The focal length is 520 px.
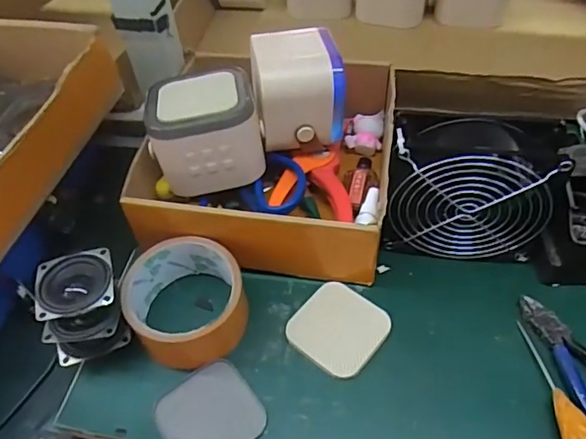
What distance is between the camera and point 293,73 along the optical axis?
0.420 metres

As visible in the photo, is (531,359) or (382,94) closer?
(531,359)

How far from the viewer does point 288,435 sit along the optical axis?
353mm

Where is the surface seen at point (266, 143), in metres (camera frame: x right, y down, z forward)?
(-0.023, -0.066, 0.445)

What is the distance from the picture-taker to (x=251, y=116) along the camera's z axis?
413mm

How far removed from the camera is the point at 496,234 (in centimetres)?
39.9

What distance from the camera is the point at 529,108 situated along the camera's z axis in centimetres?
49.7

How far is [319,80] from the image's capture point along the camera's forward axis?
0.420m

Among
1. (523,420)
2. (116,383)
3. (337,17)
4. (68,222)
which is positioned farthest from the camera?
(337,17)

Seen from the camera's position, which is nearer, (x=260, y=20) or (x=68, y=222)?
(x=68, y=222)

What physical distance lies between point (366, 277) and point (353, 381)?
8.0cm

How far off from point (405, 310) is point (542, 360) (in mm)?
102

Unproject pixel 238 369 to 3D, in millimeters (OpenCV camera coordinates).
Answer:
(-40, 111, 382)

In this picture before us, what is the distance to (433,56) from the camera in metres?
0.662

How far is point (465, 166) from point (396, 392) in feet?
0.550

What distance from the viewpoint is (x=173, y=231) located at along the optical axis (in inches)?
16.57

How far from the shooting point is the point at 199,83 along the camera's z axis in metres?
0.430

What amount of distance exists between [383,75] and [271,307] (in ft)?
0.811

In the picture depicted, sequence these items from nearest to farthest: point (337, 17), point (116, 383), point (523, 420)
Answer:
1. point (523, 420)
2. point (116, 383)
3. point (337, 17)

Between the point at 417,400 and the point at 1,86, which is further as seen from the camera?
the point at 1,86

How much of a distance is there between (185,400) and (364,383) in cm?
12.8

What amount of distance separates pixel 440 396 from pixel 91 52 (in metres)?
0.396

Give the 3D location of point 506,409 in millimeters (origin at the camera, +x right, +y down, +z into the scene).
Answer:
(145, 130, 353)
